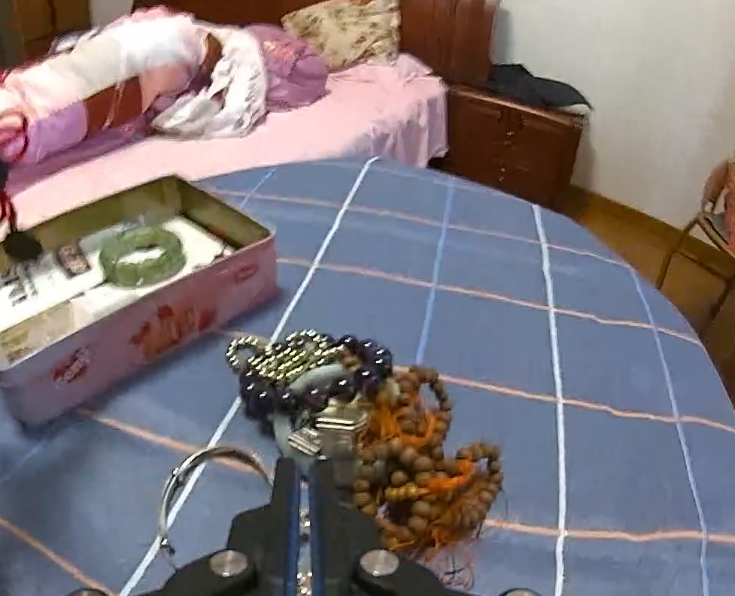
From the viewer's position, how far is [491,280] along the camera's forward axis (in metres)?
0.346

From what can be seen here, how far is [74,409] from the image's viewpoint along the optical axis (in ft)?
0.715

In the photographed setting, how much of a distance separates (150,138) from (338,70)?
33.60 inches

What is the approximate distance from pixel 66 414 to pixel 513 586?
0.249 metres

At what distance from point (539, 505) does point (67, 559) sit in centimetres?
22.5

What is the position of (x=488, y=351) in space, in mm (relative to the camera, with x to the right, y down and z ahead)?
(78, 32, 288)

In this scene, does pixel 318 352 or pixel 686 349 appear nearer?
pixel 318 352

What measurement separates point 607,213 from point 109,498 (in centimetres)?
220.8

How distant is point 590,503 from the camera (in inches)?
7.90

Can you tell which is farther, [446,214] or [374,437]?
[446,214]

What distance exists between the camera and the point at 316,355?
0.825 feet

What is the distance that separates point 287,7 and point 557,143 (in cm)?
129.8

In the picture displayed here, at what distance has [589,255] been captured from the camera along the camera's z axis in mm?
388

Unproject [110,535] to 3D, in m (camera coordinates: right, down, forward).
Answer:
(-0.114, 0.106, 0.164)

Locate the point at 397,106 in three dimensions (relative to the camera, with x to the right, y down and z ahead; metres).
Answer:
(0.108, -0.596, 1.349)

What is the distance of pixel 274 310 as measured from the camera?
30.4cm

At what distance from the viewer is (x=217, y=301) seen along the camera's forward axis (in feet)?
0.902

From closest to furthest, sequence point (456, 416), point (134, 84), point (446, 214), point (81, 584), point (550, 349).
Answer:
point (81, 584) → point (456, 416) → point (550, 349) → point (446, 214) → point (134, 84)

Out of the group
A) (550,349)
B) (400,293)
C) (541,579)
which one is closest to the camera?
(541,579)

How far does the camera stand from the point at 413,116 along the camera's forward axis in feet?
4.539

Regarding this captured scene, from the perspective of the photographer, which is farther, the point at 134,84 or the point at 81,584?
the point at 134,84

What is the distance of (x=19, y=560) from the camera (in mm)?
136

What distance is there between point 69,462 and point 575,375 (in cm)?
30.2
